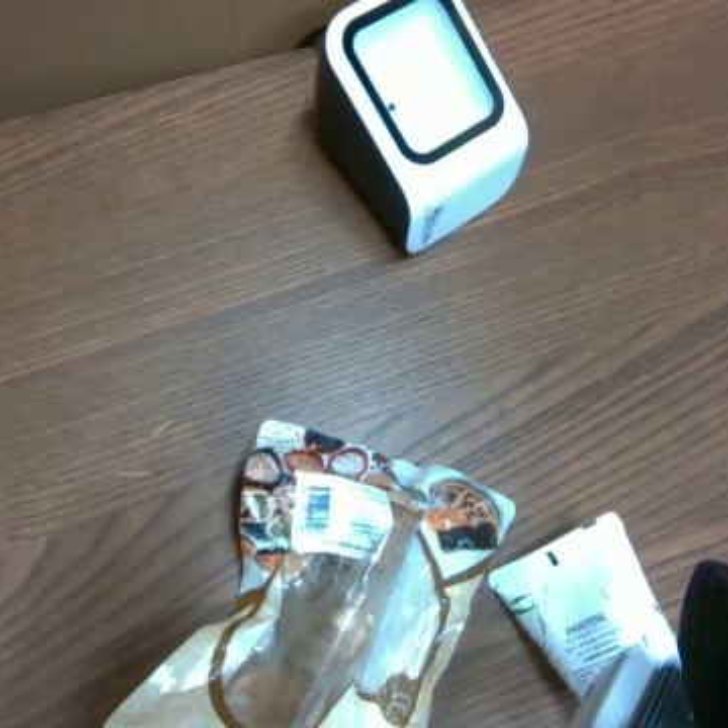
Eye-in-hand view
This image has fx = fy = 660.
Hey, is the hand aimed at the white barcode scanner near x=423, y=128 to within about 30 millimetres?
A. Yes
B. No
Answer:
B
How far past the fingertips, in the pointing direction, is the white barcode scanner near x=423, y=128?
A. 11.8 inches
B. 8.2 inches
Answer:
A
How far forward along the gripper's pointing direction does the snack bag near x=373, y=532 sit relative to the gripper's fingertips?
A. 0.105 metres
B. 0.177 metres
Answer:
B
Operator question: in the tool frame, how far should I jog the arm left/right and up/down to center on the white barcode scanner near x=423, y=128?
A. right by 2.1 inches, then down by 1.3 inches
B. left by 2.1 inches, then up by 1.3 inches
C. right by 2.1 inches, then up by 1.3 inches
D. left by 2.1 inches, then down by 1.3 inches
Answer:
C
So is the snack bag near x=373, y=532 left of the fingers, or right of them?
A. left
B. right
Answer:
B
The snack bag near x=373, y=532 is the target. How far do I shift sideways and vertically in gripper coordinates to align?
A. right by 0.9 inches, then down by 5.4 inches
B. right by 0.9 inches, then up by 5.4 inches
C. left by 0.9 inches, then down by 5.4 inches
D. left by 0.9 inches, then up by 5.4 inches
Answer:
A
